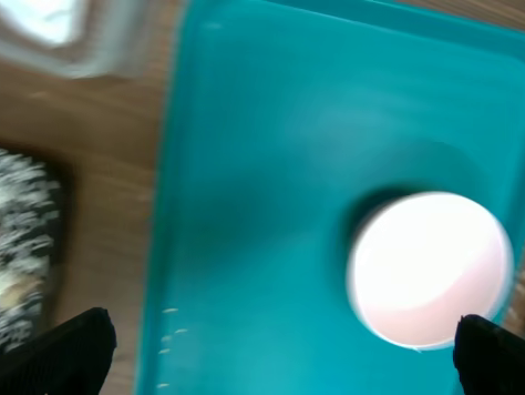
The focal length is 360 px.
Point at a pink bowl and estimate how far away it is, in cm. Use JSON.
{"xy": [431, 260], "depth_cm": 30.4}
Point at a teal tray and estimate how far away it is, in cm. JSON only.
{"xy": [354, 103], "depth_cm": 28.0}
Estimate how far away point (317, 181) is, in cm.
28.9
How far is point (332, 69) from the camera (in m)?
0.274
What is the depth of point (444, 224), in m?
0.292
